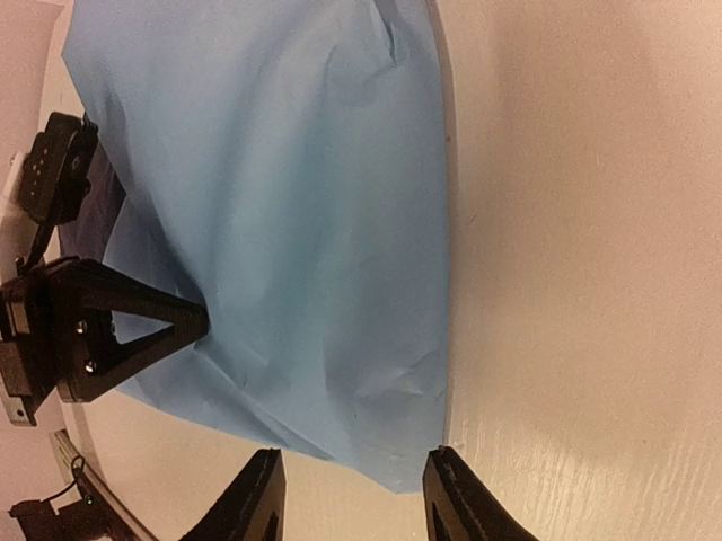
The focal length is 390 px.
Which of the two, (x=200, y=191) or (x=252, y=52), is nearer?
(x=252, y=52)

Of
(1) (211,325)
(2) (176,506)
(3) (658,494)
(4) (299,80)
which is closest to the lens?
(3) (658,494)

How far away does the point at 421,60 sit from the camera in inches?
4.48

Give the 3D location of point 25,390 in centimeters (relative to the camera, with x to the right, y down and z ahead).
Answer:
(-15.0, 5.5, 12.8)

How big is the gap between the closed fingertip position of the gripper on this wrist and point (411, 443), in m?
0.045

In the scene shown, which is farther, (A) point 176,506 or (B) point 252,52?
(A) point 176,506

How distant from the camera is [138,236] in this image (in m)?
0.211

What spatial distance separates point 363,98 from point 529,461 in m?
0.136

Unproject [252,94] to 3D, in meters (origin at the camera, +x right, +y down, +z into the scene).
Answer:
(-0.043, -0.077, 0.153)

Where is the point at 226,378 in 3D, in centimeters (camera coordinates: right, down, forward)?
(-6.5, 5.5, 18.7)

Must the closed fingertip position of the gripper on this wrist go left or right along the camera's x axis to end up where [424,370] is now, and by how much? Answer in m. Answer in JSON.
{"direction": "right", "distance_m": 0.022}

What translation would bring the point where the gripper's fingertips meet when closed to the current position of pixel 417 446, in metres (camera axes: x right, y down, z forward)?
(0.022, 0.013, 0.038)

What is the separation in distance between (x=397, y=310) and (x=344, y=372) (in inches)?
1.38

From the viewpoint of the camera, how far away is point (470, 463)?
12.1cm

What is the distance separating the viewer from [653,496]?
0.084 meters

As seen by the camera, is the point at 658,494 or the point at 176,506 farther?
the point at 176,506

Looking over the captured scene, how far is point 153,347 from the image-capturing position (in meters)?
0.178

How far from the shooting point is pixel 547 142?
0.097 meters

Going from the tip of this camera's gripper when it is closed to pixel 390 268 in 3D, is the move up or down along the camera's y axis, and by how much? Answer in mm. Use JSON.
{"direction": "up", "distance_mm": 52}

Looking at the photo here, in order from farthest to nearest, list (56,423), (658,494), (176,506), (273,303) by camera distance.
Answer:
(56,423), (176,506), (273,303), (658,494)

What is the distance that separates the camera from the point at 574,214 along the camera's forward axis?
9.6cm

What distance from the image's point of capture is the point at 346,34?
12.6 centimetres

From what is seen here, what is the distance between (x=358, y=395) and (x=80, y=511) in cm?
51.6

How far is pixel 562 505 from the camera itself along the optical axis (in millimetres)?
102

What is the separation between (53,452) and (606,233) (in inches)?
31.66

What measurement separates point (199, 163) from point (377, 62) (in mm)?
100

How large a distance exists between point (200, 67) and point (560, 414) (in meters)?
0.208
